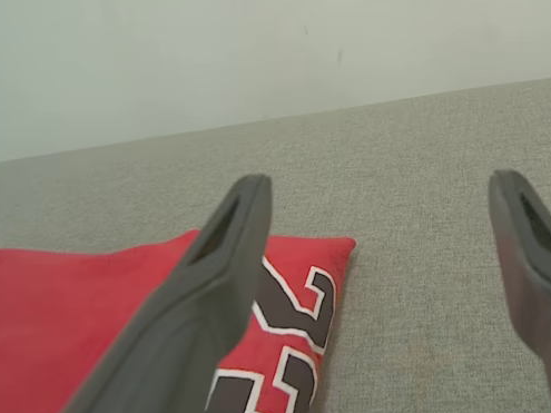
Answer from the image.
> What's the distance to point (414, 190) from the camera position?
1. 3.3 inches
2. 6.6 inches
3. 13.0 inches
3. 13.0 inches
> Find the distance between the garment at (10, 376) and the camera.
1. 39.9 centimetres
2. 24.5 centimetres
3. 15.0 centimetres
2. 24.5 centimetres
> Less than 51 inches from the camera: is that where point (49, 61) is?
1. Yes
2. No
1. Yes
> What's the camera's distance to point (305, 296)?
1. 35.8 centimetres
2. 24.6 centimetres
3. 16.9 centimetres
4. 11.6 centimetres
2. 24.6 centimetres
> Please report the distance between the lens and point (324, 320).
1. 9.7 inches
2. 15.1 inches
1. 9.7 inches
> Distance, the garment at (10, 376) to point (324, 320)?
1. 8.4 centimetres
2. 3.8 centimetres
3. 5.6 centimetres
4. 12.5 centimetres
4. 12.5 centimetres
